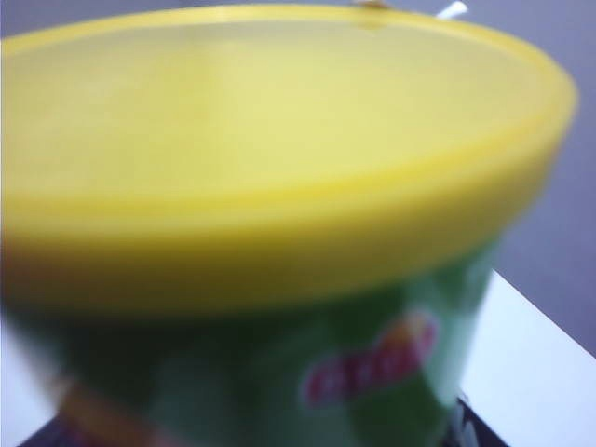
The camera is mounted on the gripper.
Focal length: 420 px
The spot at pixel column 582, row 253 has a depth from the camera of 24.3 inches.
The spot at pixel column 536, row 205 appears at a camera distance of 25.9 inches.
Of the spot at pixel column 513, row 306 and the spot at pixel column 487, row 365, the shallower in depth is the spot at pixel column 487, row 365.
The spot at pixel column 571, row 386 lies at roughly 9.9 inches from the camera.
